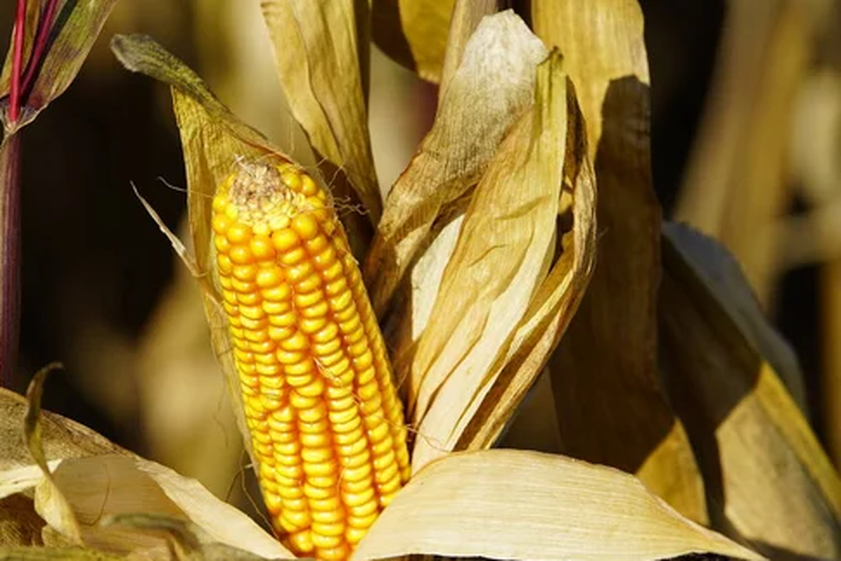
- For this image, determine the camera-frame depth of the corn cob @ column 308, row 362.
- 64.0 centimetres.
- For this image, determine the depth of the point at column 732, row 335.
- 82.7 centimetres.
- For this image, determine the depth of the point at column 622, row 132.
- 73.6 centimetres.
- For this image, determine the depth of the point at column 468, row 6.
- 66.8 centimetres.
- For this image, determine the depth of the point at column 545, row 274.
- 66.5 centimetres.
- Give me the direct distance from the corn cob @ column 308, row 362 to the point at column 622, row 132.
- 17.6 centimetres.
